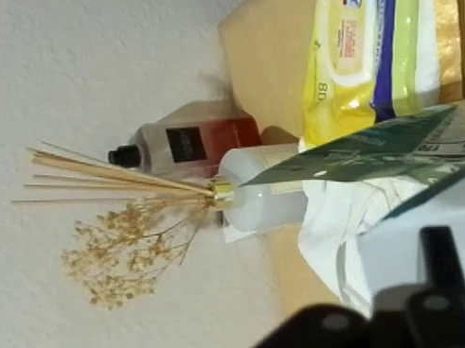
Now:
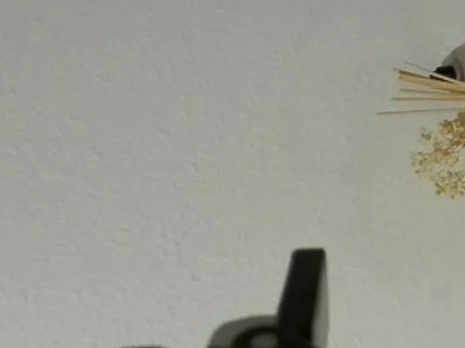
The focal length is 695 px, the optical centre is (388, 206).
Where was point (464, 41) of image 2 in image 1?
[159, 118]
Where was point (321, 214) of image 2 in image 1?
out of view
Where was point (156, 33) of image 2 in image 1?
out of view
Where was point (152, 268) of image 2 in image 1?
out of view
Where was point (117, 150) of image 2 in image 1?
out of view
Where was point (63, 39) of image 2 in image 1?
out of view
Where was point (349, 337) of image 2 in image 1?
out of view
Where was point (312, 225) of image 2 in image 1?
out of view
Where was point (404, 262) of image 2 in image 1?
out of view
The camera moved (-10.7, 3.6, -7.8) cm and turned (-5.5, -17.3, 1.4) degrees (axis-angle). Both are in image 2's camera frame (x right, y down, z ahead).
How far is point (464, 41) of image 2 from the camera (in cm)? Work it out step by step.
Match in image 1: (159, 118)
Lens distortion: small
Without the rotation = (159, 118) rotated by (5.5, 17.3, -1.4) degrees = (372, 58)
Shift in x = 372 - 464 = -92 px
Pixels from centre = 372 - 388 = -16 px
Depth = (focal length × move right - pixels from centre × move ahead) / shift = (695 × (-10.7) - (-16) × (-7.8)) / (-92) = (-7436.5 - 124.8) / (-92) = -7561.3 / (-92) = 82.2 cm
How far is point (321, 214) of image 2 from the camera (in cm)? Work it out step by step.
Match in image 1: out of view, so can't triangulate
Estimated depth ≈ 73.0 cm
